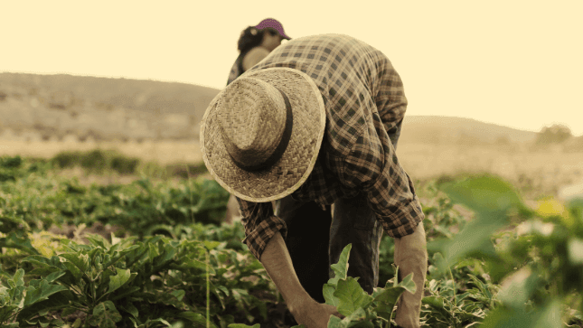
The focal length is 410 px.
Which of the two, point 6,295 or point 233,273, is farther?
point 233,273

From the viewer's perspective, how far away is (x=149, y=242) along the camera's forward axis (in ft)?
6.59

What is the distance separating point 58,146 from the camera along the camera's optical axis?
52.2 ft

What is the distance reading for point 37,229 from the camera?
11.7 ft

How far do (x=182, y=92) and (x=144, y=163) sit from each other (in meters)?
37.7

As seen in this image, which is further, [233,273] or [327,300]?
[233,273]

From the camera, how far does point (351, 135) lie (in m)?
1.61

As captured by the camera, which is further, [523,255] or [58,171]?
[58,171]

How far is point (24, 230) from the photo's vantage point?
111 inches

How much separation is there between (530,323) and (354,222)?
65.3 inches

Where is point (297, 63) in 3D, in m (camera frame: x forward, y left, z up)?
(1.78, -0.03, 0.43)

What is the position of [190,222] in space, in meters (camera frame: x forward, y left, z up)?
(4.27, 1.07, -0.62)

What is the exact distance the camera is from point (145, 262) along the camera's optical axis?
76.7 inches

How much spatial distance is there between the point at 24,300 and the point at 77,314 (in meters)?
0.79

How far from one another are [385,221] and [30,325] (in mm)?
1682

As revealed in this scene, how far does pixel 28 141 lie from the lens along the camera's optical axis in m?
23.3

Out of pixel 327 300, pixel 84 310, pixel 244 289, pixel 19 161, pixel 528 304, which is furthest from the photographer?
pixel 19 161

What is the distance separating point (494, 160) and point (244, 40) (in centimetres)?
1096

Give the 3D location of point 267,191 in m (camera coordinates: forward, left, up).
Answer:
(1.65, 0.10, -0.11)

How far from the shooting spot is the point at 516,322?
56cm

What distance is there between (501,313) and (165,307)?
69.3 inches

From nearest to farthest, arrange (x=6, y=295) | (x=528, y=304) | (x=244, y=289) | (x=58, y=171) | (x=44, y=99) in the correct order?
(x=528, y=304), (x=6, y=295), (x=244, y=289), (x=58, y=171), (x=44, y=99)

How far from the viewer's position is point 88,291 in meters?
1.80
